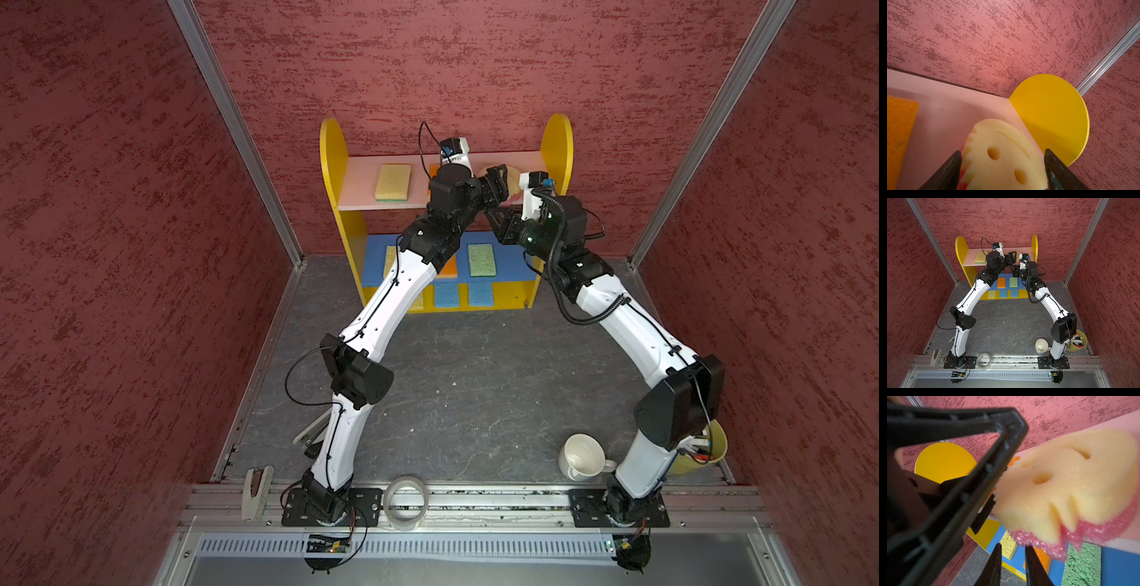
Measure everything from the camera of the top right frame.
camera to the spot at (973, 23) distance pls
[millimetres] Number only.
211
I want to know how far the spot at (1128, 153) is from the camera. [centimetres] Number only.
45.6
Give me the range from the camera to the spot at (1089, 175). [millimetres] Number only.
518
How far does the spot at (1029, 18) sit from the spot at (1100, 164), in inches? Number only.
24.0
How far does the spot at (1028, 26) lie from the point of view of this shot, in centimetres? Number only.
26.9
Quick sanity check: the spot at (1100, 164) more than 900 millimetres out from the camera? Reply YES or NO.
NO
